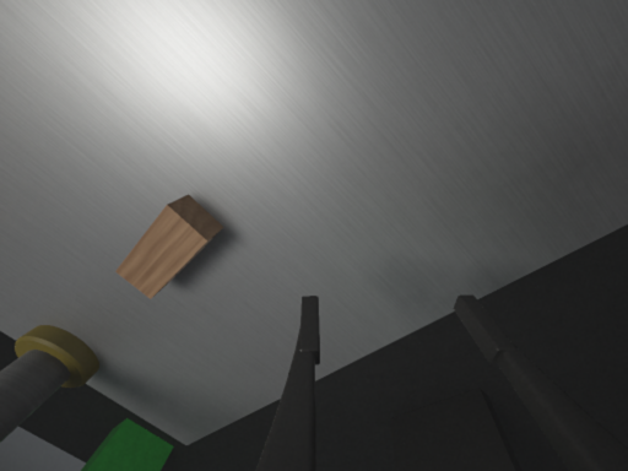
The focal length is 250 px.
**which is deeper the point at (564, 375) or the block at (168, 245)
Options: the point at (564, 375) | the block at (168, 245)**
the point at (564, 375)

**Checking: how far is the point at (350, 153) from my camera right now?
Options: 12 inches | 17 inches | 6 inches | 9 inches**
6 inches

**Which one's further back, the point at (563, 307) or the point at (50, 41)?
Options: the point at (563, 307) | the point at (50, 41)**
the point at (563, 307)

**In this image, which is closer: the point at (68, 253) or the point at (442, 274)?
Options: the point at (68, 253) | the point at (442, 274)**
the point at (442, 274)

